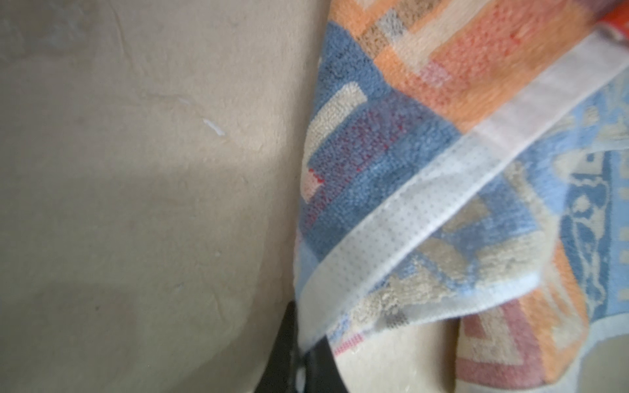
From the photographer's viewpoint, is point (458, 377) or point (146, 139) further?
point (458, 377)

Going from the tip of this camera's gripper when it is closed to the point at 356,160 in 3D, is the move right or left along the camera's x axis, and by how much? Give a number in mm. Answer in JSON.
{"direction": "right", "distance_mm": 19}

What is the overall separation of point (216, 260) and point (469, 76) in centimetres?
10.9

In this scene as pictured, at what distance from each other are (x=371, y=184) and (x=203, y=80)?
0.246 feet

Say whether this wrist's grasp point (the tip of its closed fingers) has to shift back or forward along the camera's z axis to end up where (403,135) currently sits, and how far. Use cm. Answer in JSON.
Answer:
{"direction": "back", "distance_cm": 2.4}

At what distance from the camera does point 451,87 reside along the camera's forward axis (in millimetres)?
71

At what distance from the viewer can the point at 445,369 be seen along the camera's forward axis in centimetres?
11.7

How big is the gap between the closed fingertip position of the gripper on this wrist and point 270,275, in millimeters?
21

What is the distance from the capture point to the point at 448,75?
0.073 meters

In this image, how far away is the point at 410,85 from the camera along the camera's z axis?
0.250 ft

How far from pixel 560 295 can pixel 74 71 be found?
226 mm

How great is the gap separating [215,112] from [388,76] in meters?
0.067

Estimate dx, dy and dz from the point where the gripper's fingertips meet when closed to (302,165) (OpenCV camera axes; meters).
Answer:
(0.001, -0.061, 0.003)

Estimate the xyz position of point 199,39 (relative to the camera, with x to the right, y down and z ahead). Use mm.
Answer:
(-41, -56, 87)

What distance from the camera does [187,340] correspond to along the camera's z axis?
0.086m

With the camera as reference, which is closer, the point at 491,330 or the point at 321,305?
the point at 321,305

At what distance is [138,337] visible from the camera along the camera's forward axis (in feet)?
0.270

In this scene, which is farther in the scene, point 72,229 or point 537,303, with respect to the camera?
point 537,303

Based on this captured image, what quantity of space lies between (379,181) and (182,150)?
0.242 ft

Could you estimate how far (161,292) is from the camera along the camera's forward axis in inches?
3.31

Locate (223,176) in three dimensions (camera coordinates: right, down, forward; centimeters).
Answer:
(-3.2, -0.5, 8.9)

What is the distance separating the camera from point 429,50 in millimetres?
77

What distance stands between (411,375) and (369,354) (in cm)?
2.8

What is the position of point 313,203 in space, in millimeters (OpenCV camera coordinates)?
(4, 5, 80)

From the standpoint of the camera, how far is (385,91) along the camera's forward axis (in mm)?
78
